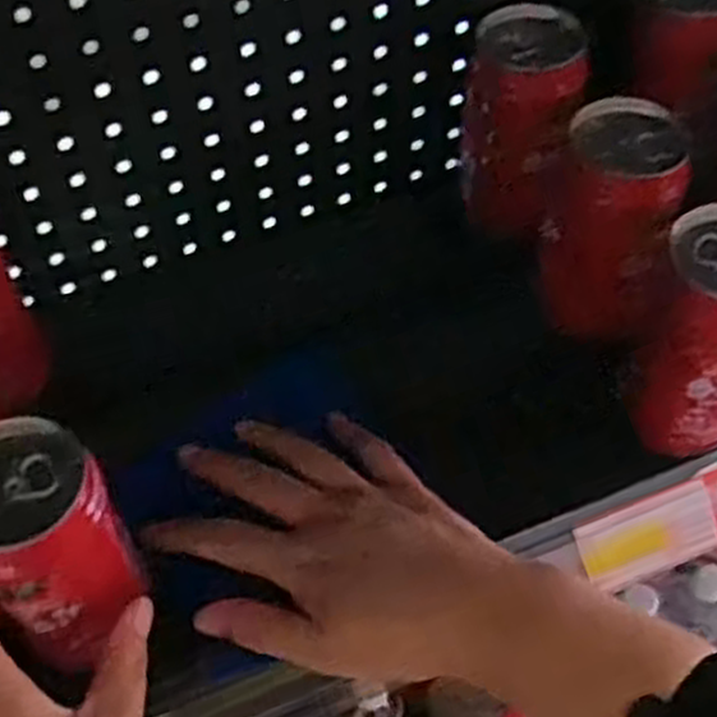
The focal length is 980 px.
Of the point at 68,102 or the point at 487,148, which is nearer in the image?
the point at 68,102

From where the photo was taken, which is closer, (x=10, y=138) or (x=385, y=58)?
(x=10, y=138)

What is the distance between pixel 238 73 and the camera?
1.682ft

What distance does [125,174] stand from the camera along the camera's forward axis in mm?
535

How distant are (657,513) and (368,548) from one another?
166 mm

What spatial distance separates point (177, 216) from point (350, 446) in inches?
6.91

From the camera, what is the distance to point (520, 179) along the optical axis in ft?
1.86

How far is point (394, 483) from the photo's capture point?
47.1 centimetres

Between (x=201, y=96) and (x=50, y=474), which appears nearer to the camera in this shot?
(x=50, y=474)

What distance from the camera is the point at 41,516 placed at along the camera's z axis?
0.37 m

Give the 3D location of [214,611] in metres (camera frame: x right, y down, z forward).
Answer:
(-0.064, 0.113, 0.435)

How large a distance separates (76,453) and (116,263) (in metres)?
0.21

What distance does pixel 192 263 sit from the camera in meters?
0.60

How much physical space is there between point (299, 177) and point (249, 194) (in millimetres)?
32

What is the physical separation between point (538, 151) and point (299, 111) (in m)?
0.14

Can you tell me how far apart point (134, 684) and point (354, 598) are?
9.5 cm

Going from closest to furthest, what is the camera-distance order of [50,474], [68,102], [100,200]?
1. [50,474]
2. [68,102]
3. [100,200]

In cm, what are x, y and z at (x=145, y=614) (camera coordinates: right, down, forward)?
(-9.0, 10.7, 40.8)

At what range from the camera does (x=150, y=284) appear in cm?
59.2

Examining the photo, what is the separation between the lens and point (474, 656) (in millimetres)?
388

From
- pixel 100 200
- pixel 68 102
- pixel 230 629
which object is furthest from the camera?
pixel 100 200

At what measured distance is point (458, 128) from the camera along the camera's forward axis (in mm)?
601

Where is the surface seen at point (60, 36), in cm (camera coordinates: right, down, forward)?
(-13.9, -15.0, 45.9)
